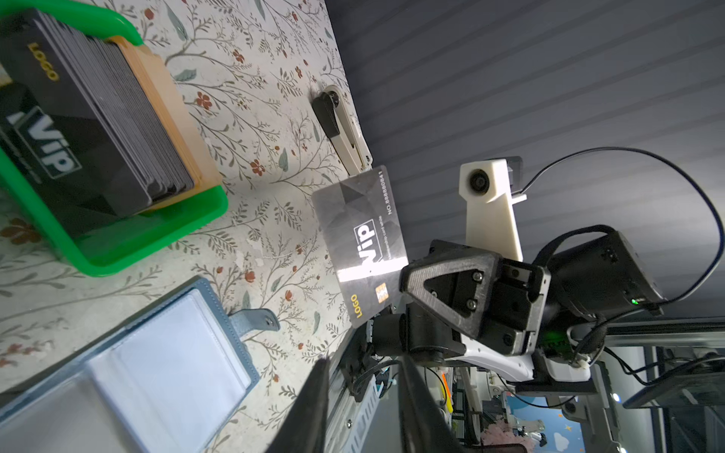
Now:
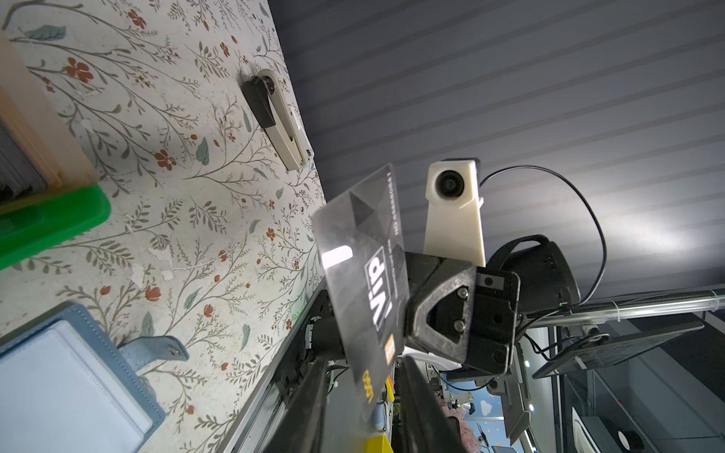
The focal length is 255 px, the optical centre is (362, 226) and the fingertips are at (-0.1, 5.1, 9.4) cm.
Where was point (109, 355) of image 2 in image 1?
[223, 320]
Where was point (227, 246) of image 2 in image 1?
[302, 241]
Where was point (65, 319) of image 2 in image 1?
[197, 288]
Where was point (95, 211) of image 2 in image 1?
[217, 206]
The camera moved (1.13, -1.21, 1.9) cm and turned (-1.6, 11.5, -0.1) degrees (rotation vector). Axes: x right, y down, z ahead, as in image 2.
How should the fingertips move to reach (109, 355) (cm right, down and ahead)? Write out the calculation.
Same point in image 1: (223, 320)
Lens distortion: small
Corrected for the turn = (223, 320) rotated by (1.6, -11.5, 0.1) degrees = (149, 325)
Parallax in x = 149 - 109 = 40 px
Pixels from centre = 149 - 362 = -213 px
Depth = (focal length * move right - pixels from centre * move ahead) / parallax = (255 * 1.13 - (-213) * 1.9) / 40 = (288.15 - (-404.7)) / 40 = 692.85 / 40 = 17.3 cm
Right of the camera ≈ -17.3 cm
Down from the camera ≈ 8.2 cm
From the fingertips = (right, down, depth) - fingertips = (-17.3, 8.2, 17.3) - (-0.1, 5.1, 9.4) = (-17.2, 3.1, 7.9) cm
Would the fingertips close on that exact spot? no
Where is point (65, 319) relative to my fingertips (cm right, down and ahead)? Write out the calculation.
Same point in image 1: (197, 288)
Lens distortion: small
Corrected for the turn = (197, 288) rotated by (1.6, -11.5, 0.1) degrees = (114, 290)
Parallax in x = 114 - 65 = 49 px
Pixels from centre = 114 - 362 = -248 px
Depth = (focal length * move right - pixels from centre * move ahead) / parallax = (255 * 1.13 - (-248) * 1.9) / 49 = (288.15 - (-471.2)) / 49 = 759.35 / 49 = 15.5 cm
Right of the camera ≈ -18.2 cm
Down from the camera ≈ 5.3 cm
From the fingertips = (right, down, depth) - fingertips = (-18.2, 5.3, 15.5) - (-0.1, 5.1, 9.4) = (-18.1, 0.2, 6.1) cm
Would the fingertips close on that exact spot? no
